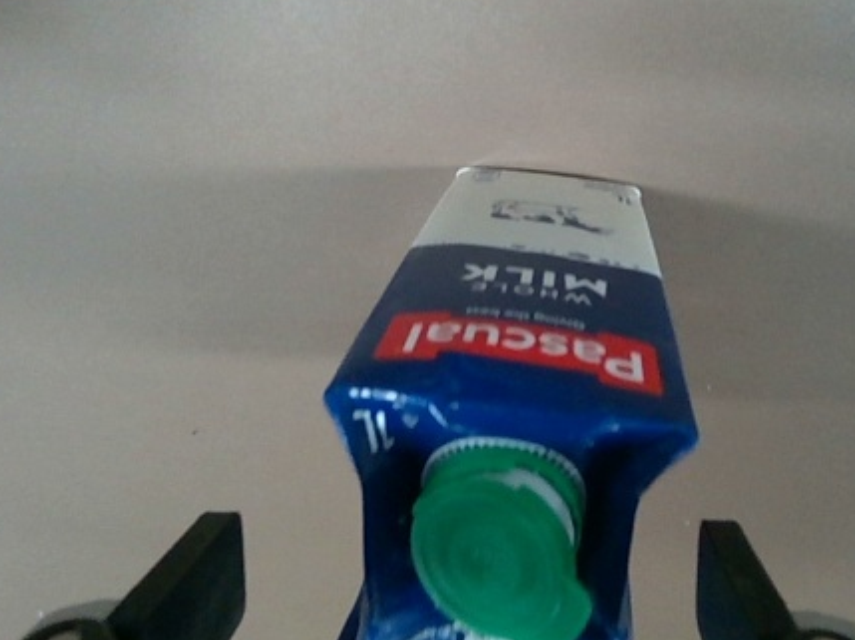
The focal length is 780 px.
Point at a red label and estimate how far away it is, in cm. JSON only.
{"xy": [622, 361], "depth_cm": 15.8}
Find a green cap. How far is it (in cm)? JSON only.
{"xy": [499, 511], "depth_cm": 13.0}
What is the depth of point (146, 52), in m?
0.307
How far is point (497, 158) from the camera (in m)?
0.314
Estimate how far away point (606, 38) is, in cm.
29.6
